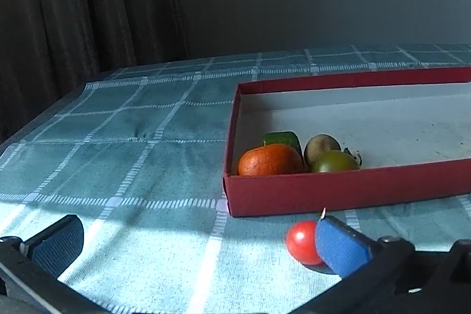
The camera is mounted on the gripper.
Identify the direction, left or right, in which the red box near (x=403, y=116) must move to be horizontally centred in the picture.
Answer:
left
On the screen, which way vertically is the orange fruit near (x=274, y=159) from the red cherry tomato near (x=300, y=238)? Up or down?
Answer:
up
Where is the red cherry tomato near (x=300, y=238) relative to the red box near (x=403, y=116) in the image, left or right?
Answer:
left
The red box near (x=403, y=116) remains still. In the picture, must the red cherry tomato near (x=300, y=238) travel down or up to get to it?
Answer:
up
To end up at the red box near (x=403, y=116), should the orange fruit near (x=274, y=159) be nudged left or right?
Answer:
right
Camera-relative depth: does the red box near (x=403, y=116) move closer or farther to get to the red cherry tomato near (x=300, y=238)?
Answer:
closer
